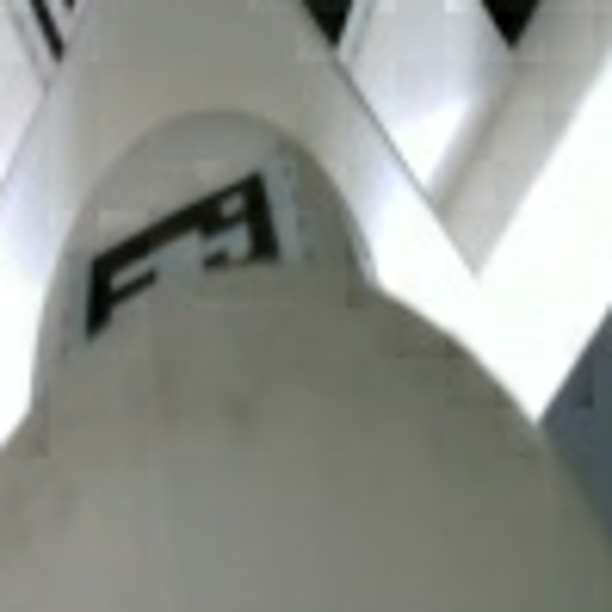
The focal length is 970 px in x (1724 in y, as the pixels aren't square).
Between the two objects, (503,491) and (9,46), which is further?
(9,46)

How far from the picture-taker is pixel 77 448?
64 millimetres

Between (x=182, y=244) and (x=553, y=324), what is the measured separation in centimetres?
9.8

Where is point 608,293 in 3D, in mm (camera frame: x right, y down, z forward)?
(56, -1, 186)

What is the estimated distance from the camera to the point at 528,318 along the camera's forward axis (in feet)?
0.61

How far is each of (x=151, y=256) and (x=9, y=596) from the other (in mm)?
51

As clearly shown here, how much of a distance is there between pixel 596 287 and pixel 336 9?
0.06 metres

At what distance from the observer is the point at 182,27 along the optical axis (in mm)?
134

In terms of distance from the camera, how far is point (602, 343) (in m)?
0.22

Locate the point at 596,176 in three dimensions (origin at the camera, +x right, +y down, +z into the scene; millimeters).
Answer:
(53, -13, 181)

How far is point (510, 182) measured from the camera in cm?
18.8

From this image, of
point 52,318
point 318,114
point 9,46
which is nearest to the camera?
point 52,318

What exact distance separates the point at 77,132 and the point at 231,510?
0.09m

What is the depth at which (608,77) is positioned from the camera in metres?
0.18

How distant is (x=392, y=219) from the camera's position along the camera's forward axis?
0.473ft

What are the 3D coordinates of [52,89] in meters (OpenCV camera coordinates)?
(-0.036, -0.017, 0.136)

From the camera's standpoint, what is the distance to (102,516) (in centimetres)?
6.0

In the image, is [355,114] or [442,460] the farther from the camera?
[355,114]

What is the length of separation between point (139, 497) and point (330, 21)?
12.6 cm

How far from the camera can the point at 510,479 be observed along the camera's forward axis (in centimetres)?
6.6

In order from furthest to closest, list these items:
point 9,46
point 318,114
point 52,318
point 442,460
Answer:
1. point 9,46
2. point 318,114
3. point 52,318
4. point 442,460

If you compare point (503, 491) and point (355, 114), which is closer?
point (503, 491)
